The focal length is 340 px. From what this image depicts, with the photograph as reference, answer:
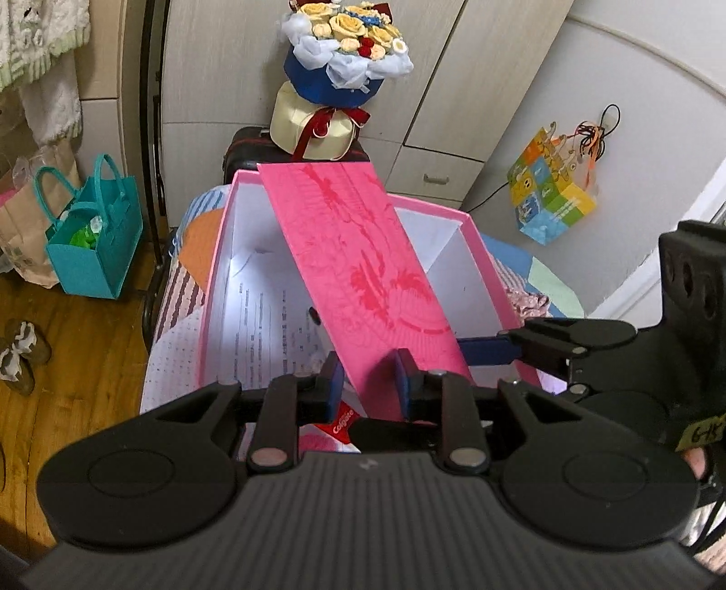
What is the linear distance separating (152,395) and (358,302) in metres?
0.182

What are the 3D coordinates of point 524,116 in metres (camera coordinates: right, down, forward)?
(0.529, -0.543, 0.946)

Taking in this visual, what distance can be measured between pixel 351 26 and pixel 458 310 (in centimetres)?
50.4

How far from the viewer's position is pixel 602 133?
2.159ft

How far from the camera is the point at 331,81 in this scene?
0.525 metres

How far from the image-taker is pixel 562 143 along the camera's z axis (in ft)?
2.407

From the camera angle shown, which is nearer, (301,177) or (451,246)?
(301,177)

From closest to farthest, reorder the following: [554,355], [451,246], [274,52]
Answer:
[554,355], [451,246], [274,52]

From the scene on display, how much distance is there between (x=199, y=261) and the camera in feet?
0.998

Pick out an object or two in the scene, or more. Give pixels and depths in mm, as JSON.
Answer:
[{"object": "printed paper sheet", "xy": [263, 327], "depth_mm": 277}, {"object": "patchwork bedcover", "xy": [182, 295], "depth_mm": 275}]

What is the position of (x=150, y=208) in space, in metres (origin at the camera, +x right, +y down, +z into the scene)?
(-0.530, -0.176, 0.701)

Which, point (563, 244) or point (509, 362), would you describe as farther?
point (563, 244)

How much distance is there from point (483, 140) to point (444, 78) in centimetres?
28.6

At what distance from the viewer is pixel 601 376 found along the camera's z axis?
0.397 feet

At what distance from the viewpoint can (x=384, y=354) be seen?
16.2 cm

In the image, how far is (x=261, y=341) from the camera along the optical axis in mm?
269

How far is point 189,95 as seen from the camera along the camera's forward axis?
0.671 m

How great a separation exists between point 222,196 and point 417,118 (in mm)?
716
